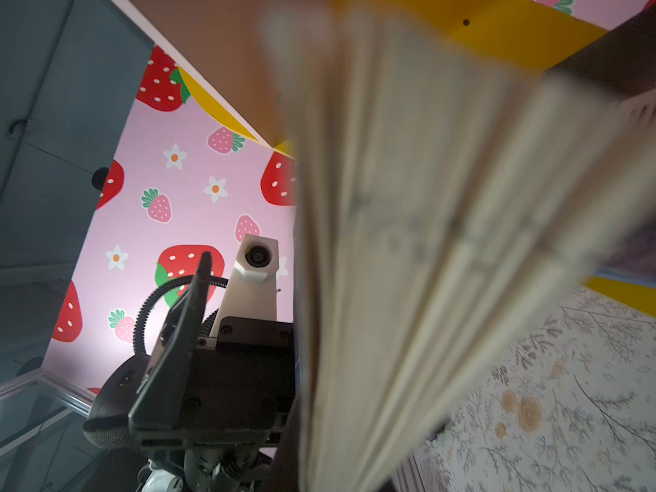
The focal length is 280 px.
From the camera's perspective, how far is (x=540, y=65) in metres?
0.244

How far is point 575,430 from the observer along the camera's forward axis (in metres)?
0.296

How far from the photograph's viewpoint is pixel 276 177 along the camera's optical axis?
692mm

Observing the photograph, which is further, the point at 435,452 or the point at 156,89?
the point at 156,89

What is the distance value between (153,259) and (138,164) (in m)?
0.235

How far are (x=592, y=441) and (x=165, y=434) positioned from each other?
0.382 m

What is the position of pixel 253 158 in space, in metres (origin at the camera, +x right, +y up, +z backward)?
(-0.188, 0.210, -0.695)

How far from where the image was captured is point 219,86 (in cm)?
15.6

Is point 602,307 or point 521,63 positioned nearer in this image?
point 521,63

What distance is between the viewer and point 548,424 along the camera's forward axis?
328mm

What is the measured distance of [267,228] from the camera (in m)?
0.696

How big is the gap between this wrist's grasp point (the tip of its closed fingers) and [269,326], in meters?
0.108

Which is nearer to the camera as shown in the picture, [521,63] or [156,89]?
[521,63]

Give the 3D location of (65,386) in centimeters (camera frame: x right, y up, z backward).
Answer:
(-69.1, -34.4, -73.3)

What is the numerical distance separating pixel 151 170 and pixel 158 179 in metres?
0.027

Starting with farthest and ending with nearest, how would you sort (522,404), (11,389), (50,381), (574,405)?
1. (50,381)
2. (11,389)
3. (522,404)
4. (574,405)

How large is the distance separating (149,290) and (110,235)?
0.171 meters

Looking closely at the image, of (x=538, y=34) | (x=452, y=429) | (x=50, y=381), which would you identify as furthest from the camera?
(x=50, y=381)

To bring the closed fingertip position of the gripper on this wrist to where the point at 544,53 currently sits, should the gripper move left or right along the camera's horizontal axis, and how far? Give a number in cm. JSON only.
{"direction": "right", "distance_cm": 19.5}

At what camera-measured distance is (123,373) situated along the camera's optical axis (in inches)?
8.64

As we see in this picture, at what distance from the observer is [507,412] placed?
15.49 inches

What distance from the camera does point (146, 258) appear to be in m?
0.721

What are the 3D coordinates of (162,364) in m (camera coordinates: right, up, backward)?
(-0.074, -0.050, -0.125)

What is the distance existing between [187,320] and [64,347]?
92.2cm

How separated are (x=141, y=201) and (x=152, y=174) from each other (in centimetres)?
7.3

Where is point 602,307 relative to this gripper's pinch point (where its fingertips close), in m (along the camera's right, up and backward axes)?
(0.316, -0.017, -0.223)

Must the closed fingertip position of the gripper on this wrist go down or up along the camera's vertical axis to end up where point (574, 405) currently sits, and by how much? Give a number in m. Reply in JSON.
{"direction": "down", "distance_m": 0.116}
